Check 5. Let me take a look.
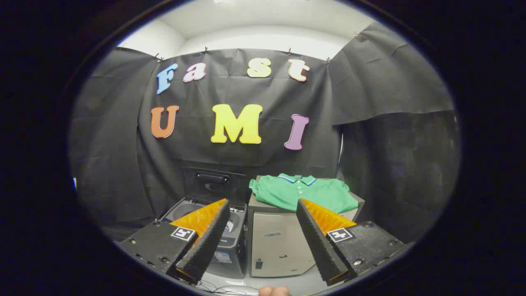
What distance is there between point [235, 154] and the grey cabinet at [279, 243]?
74 cm
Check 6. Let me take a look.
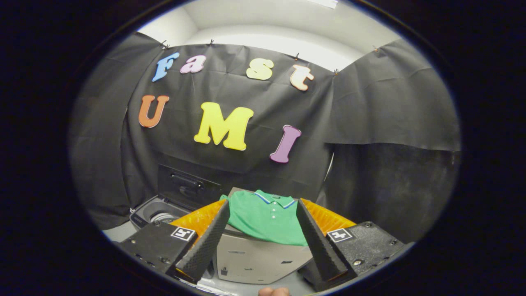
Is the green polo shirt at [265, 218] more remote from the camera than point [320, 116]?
no
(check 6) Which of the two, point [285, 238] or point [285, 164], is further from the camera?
point [285, 164]
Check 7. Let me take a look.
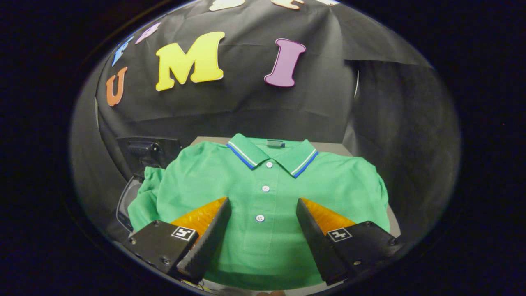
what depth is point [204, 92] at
51 cm
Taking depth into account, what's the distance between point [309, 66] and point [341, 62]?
20 cm
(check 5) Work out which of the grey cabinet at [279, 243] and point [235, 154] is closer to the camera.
the grey cabinet at [279, 243]
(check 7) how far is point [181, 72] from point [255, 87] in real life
39 cm
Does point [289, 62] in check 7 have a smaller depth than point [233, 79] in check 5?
yes
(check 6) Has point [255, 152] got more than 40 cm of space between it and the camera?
yes
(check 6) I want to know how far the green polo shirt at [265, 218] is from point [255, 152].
58 cm
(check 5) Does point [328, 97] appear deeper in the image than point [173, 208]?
yes
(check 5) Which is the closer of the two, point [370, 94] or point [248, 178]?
point [370, 94]
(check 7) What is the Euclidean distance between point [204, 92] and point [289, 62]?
42 cm
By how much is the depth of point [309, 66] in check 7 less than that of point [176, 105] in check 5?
40 cm
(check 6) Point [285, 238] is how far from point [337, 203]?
61 cm
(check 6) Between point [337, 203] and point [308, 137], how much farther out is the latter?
22 cm
